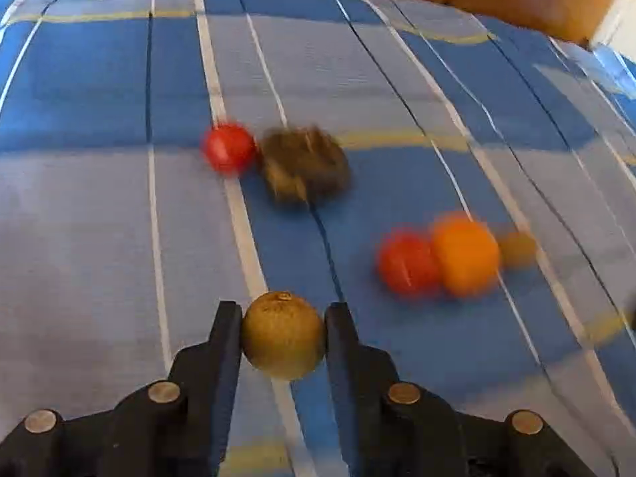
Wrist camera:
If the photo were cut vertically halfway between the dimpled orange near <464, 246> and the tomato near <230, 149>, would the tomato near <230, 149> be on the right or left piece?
Left

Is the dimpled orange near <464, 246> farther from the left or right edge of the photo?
Left

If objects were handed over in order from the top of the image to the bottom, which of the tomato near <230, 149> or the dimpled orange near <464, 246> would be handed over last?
The dimpled orange

